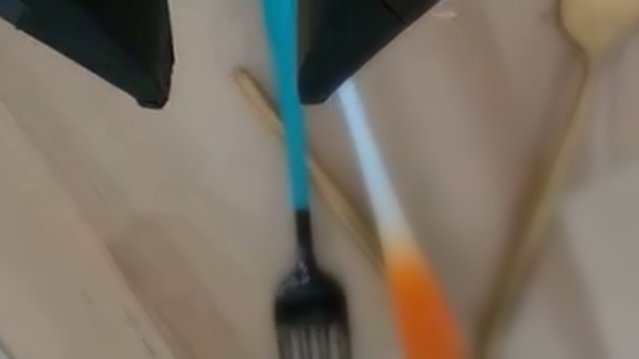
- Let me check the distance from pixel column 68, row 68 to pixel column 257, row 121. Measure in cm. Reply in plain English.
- Around 6 centimeters.
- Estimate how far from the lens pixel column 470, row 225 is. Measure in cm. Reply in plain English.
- Maybe 22 centimeters.
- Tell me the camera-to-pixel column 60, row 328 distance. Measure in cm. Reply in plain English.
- 22 centimeters.
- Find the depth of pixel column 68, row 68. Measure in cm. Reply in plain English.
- 18 centimeters.
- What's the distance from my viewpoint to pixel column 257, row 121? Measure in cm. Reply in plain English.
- I'd estimate 20 centimeters.
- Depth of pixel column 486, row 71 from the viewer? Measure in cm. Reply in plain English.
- The depth is 20 centimeters.
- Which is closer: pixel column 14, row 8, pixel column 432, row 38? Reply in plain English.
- The closer one is pixel column 14, row 8.
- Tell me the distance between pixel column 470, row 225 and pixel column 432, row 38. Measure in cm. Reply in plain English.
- I'd say 7 centimeters.
